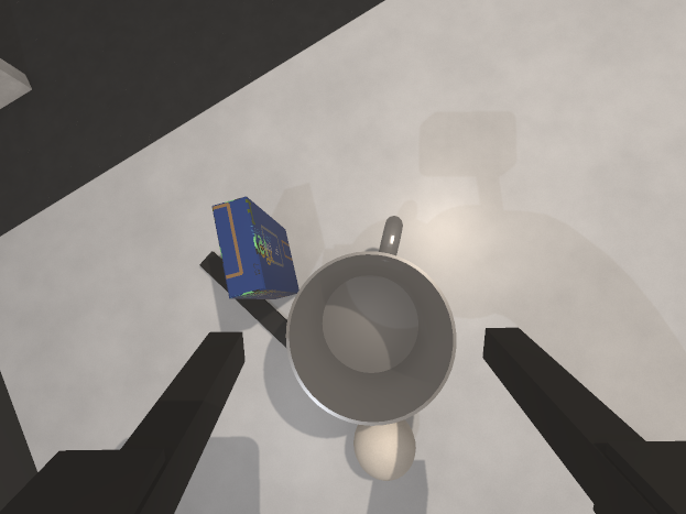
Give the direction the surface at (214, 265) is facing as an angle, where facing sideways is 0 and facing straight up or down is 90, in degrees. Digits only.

90

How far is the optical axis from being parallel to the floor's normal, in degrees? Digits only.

9

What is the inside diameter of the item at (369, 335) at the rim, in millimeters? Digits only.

76

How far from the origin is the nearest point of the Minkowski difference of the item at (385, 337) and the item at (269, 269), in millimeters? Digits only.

17

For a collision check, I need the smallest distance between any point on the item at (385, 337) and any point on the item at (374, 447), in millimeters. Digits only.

19

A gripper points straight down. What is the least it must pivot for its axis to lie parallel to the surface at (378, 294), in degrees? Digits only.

90

